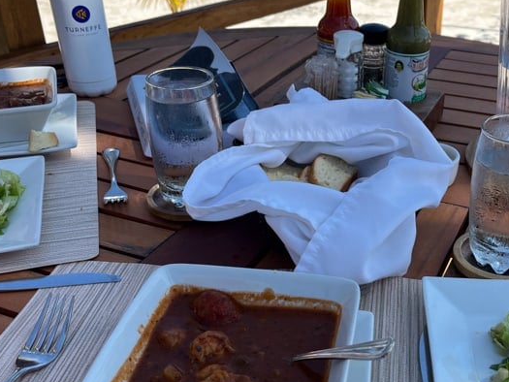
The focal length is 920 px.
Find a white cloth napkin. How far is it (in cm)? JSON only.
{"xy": [325, 211], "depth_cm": 82.4}
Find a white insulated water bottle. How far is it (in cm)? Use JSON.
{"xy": [77, 8], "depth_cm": 110.3}
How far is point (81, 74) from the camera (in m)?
1.144
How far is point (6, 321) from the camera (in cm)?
75.5
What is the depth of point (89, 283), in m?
0.792
